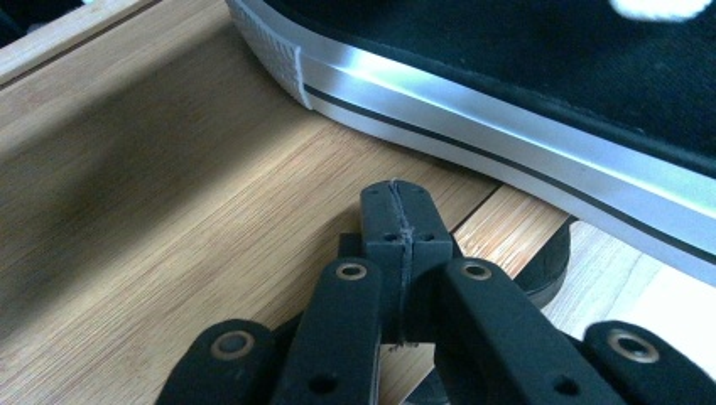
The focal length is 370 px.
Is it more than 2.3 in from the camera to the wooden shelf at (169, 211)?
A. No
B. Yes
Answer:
B. Yes
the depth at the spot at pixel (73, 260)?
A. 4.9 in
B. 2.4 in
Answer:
A. 4.9 in
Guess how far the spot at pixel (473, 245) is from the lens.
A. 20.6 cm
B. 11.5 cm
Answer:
B. 11.5 cm
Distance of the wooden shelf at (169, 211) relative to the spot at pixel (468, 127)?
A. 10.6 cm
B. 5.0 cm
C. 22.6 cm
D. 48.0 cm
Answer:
A. 10.6 cm
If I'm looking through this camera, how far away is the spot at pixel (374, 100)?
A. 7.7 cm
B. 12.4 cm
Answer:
B. 12.4 cm
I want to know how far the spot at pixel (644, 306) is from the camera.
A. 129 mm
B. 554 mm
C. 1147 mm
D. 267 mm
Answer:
D. 267 mm
